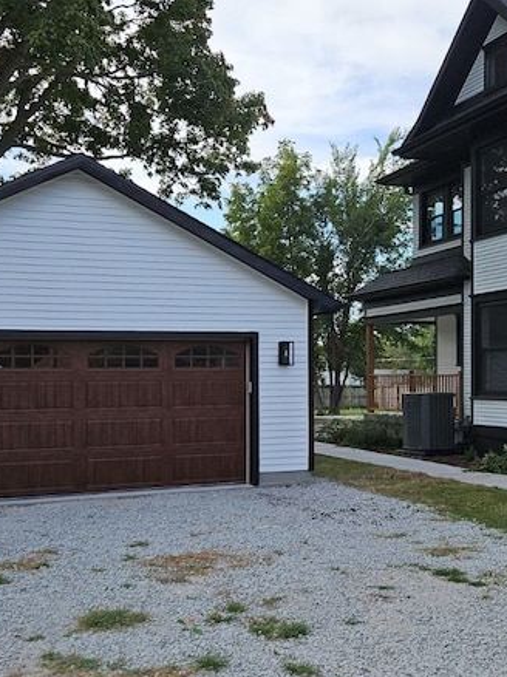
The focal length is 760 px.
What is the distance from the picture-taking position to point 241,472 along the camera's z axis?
36.5 ft

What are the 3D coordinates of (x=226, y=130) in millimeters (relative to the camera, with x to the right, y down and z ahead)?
(-528, -4255, 16119)

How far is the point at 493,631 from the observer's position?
4.50m

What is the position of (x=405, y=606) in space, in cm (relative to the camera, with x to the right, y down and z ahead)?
(104, 183, 506)

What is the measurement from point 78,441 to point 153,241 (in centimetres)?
291

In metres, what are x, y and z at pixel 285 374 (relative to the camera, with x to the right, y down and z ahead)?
(0.48, 0.55, 11.25)

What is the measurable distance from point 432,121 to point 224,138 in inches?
170

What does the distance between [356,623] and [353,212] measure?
24.3 meters

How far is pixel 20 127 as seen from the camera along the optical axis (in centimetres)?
1615

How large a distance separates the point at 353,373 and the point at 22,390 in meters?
22.3

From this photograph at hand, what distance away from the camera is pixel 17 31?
12.9 m

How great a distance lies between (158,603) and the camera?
17.3ft

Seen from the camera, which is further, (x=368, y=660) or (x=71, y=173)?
(x=71, y=173)

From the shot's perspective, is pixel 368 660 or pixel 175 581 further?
pixel 175 581

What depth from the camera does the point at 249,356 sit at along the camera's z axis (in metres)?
11.1

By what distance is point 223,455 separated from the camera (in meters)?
11.0

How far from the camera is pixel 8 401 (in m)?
10.0

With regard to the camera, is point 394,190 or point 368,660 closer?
point 368,660

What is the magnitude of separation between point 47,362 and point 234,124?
25.6 feet

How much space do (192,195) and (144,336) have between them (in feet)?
26.1

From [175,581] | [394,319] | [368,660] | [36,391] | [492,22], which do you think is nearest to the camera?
[368,660]

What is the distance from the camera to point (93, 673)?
13.1ft

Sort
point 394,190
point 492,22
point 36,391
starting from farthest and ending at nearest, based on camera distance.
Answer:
point 394,190
point 492,22
point 36,391
